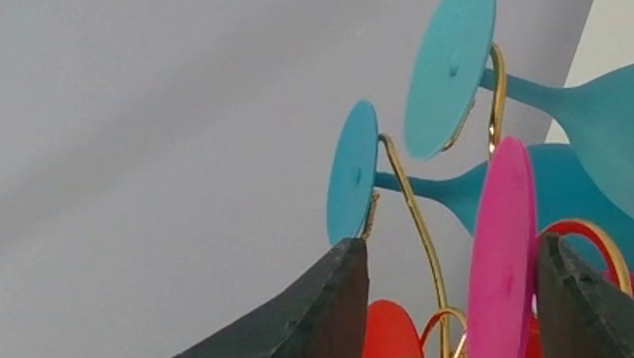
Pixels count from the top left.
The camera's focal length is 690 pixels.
From where the picture was taken, the spot at (2, 79) is about 27.5 inches away.
The distance from the spot at (2, 79) to the spot at (327, 67) is 11.7 inches.
The z-distance from the camera to the spot at (266, 194) is 30.8 inches.
For the spot at (288, 323) versus the spot at (192, 80), the deeper object is the spot at (192, 80).
The spot at (293, 18) appears at a camera distance of 28.0 inches.
